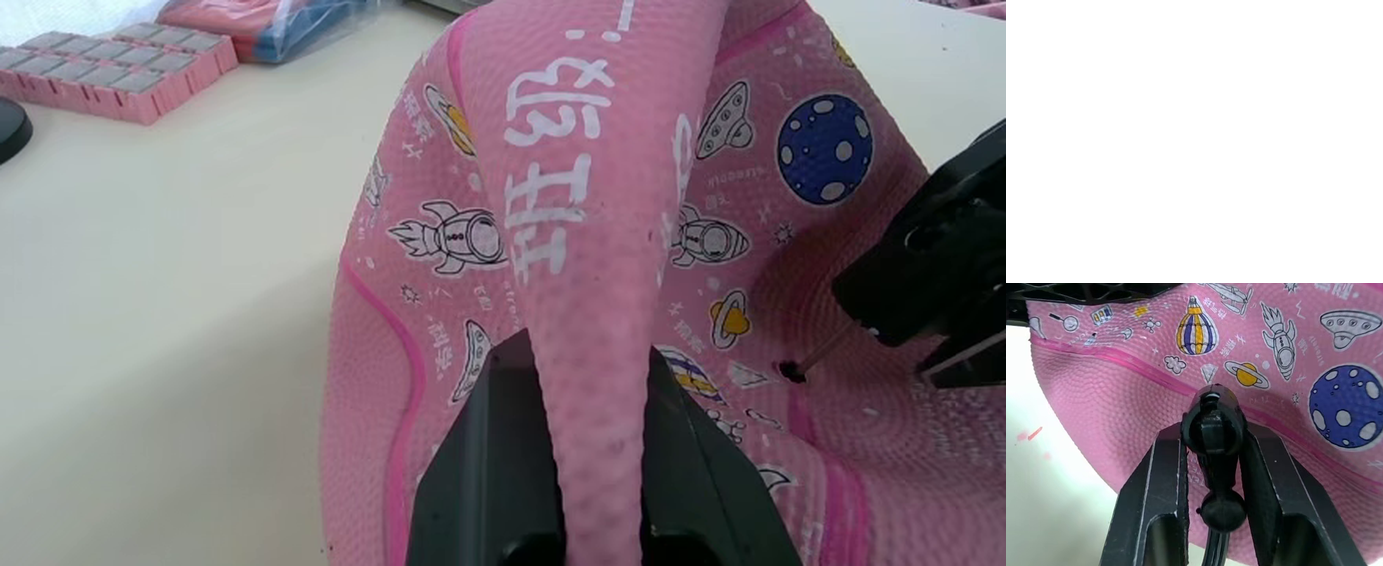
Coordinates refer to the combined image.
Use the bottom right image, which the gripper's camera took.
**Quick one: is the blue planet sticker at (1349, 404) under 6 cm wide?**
Yes.

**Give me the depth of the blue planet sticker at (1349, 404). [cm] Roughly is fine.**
9 cm.

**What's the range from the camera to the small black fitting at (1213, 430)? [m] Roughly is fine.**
0.08 m.

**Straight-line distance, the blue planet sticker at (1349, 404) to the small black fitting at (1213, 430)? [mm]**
44 mm.

